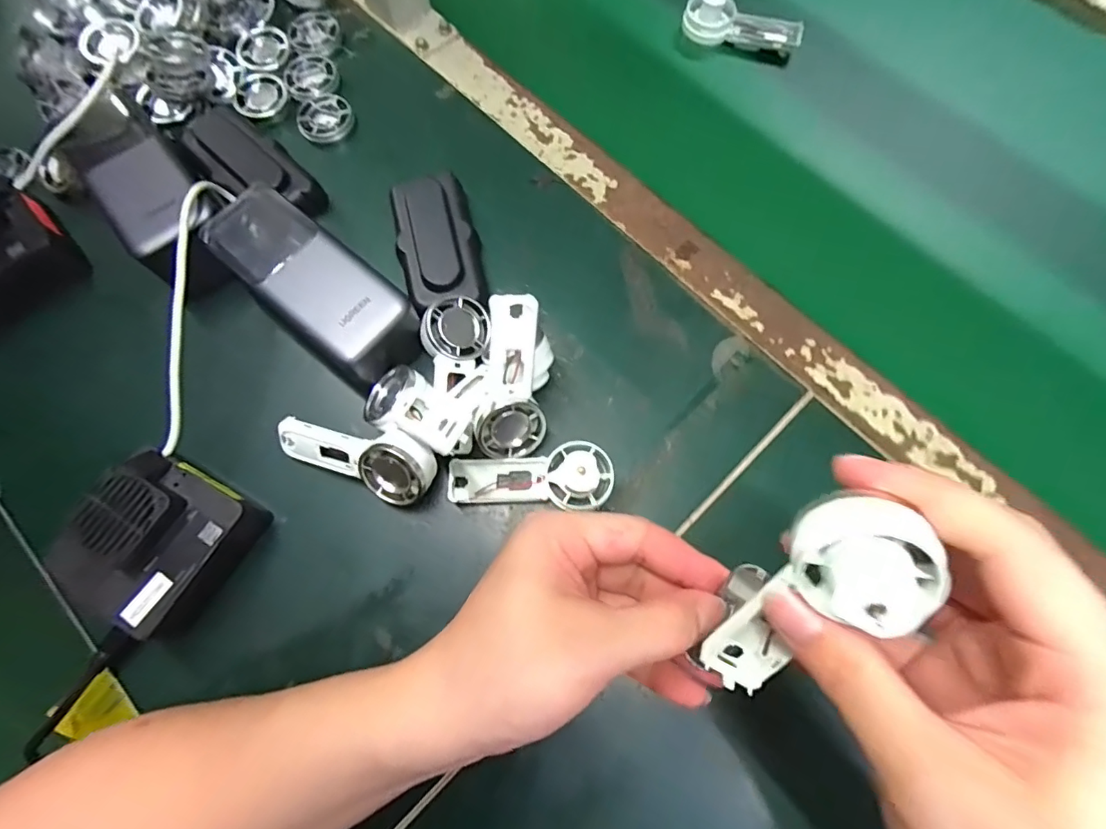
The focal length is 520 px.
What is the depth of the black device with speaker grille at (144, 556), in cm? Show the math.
Edges: (214, 477), (94, 625)
Real size: about 10.2 cm
Apparent size = sqrt((214 - 94)^2 + (625 - 477)^2) = 191 px
Distance = focal length * real size / apparent size = 520 * 10.2 / 191 = 27.8 cm
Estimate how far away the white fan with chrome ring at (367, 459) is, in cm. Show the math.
Edges: (285, 418), (430, 486)
Real size: about 9.3 cm
Apparent size = sqrt((430 - 285)^2 + (486 - 418)^2) = 160 px
Distance = focal length * real size / apparent size = 520 * 9.3 / 160 = 30.2 cm
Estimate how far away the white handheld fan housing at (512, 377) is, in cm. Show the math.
Edges: (521, 294), (506, 458)
Real size: about 9.0 cm
Apparent size = sqrt((521 - 506)^2 + (458 - 294)^2) = 165 px
Distance = focal length * real size / apparent size = 520 * 9.0 / 165 = 28.4 cm
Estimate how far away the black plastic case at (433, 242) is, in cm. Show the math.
Edges: (427, 175), (446, 297)
Real size: about 8.2 cm
Apparent size = sqrt((446 - 427)^2 + (297 - 175)^2) = 123 px
Distance = focal length * real size / apparent size = 520 * 8.2 / 123 = 34.7 cm
